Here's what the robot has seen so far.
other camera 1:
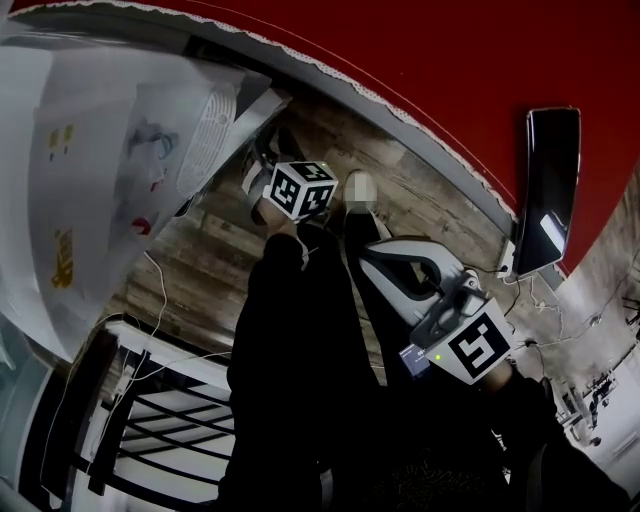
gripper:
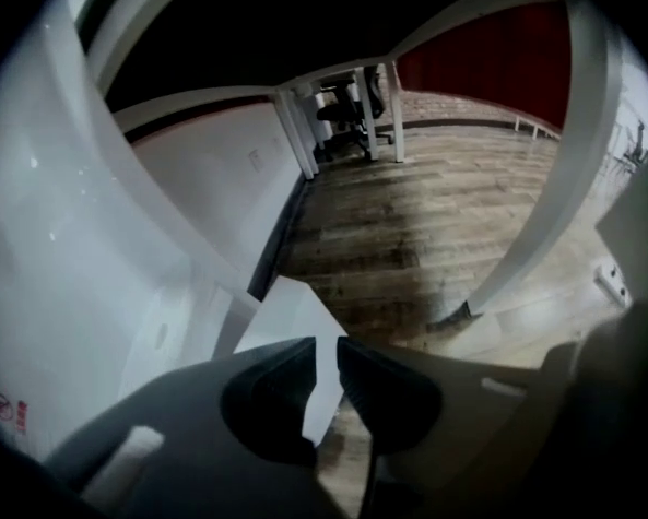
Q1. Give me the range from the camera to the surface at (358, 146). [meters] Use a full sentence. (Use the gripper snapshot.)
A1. The surface at (358, 146) has a depth from the camera of 1.485 metres.

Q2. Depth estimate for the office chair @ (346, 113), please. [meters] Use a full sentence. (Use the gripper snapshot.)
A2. The distance from the camera to the office chair @ (346, 113) is 1.080 metres.

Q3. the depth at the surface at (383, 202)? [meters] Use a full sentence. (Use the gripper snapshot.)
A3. The camera's distance to the surface at (383, 202) comes out to 0.822 metres.

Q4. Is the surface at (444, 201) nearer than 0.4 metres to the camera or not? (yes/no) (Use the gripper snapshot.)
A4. No

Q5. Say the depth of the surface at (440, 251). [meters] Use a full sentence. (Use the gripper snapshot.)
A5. The surface at (440, 251) lies at roughly 0.555 metres from the camera.

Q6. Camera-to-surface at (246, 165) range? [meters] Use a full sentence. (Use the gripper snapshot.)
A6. The surface at (246, 165) appears at a camera distance of 0.605 metres.

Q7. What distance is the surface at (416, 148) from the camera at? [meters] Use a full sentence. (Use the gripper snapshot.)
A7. The photo places the surface at (416, 148) at a depth of 1.189 metres.

